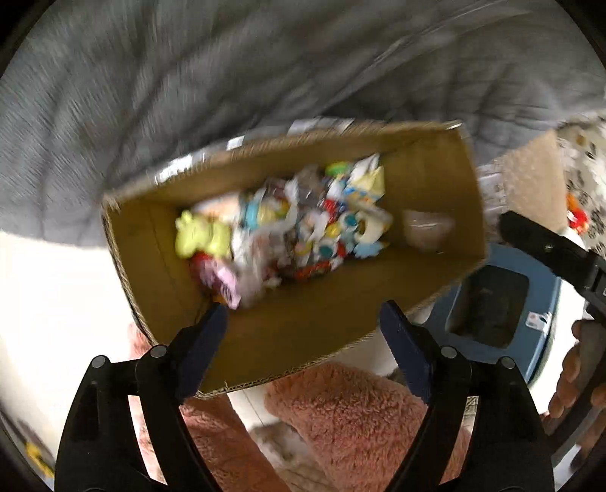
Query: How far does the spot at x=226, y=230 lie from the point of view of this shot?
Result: 12.6 inches
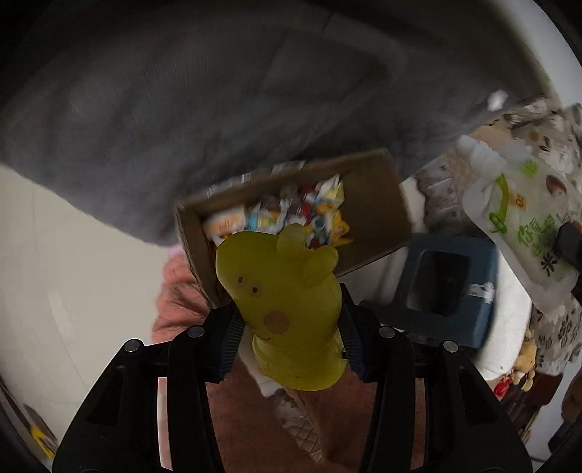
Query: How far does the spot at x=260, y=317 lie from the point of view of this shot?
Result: 3.6 inches
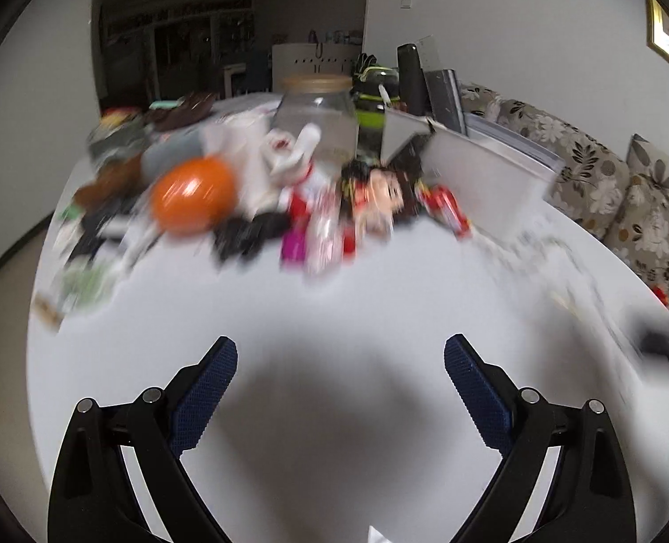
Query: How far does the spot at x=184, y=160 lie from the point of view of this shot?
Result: 12.2 inches
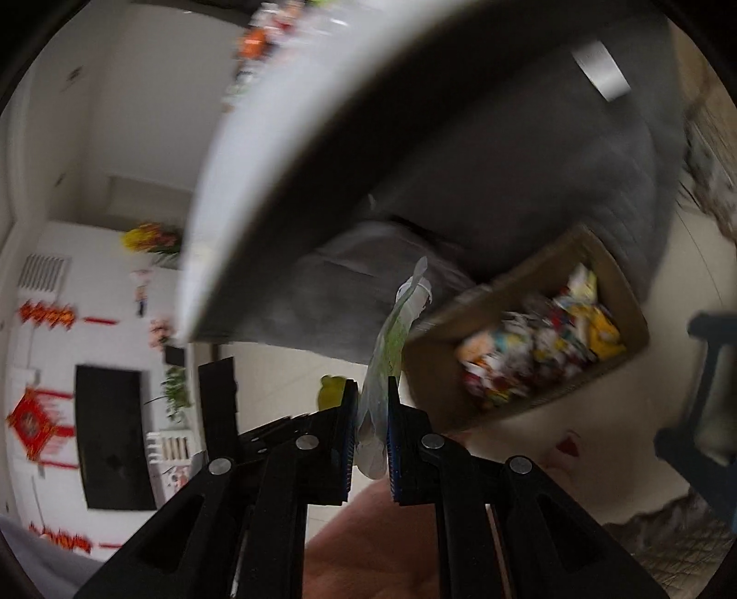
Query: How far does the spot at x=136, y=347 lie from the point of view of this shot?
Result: 74.3 inches
